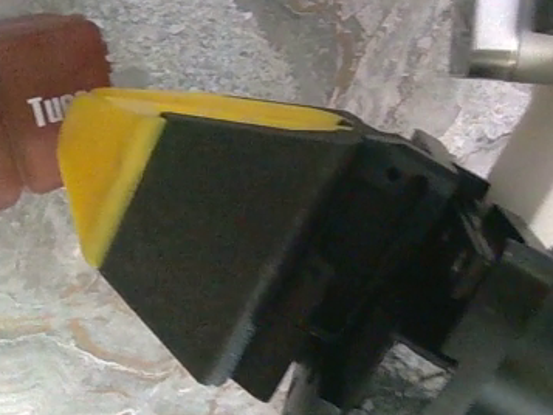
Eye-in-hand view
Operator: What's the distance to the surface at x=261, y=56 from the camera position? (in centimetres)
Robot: The surface at x=261, y=56 sits about 22.4 cm away.
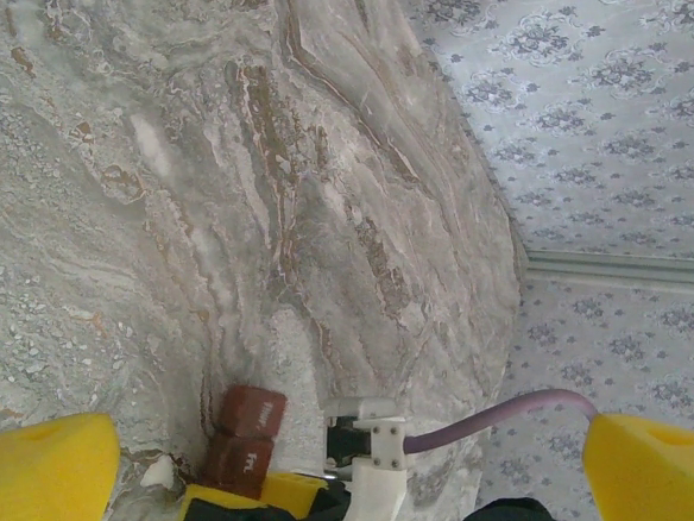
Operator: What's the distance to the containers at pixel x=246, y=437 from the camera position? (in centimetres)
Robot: The containers at pixel x=246, y=437 sits about 28.0 cm away.
